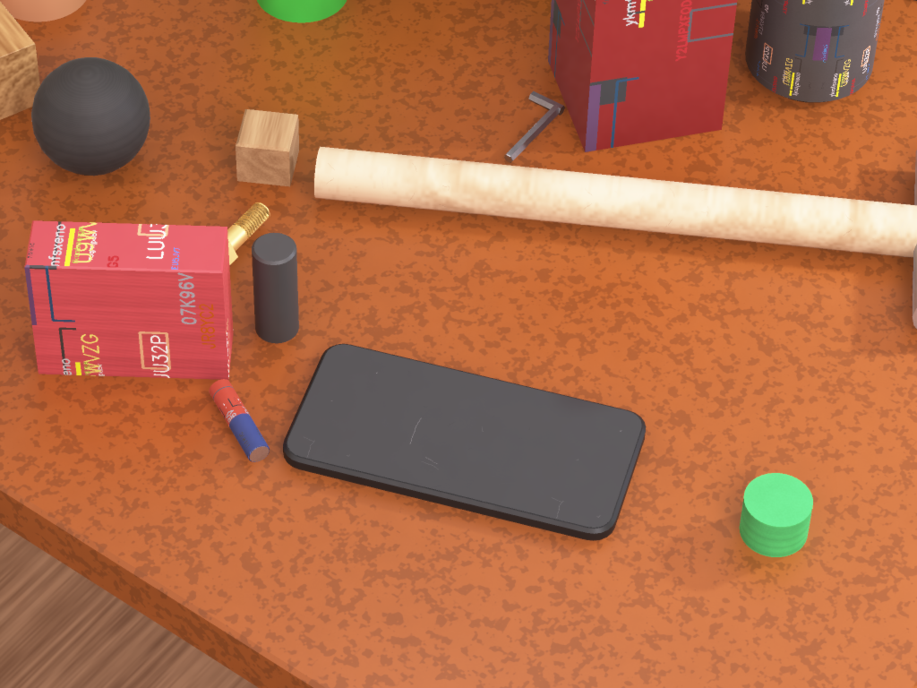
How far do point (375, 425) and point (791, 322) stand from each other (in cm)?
20.6

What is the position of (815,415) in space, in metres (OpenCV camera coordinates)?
(0.162, 0.032, 1.317)

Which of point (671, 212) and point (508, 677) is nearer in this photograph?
point (508, 677)

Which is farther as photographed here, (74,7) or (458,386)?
(74,7)

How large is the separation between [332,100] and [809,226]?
25.1cm

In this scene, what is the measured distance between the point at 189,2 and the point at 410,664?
1.422 ft

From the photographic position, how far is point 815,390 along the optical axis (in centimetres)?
132.7

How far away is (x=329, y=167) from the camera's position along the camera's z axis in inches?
54.48

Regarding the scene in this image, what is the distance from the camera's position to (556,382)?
1.33m

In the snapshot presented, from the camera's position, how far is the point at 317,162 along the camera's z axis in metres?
1.39

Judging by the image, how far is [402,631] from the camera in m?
1.23

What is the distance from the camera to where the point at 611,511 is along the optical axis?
49.86 inches

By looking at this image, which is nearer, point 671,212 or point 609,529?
point 609,529

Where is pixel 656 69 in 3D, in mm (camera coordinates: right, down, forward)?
(96, -132, 1398)

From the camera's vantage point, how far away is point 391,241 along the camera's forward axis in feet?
4.54

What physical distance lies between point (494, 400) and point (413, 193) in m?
0.13

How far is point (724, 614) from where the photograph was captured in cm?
124.0
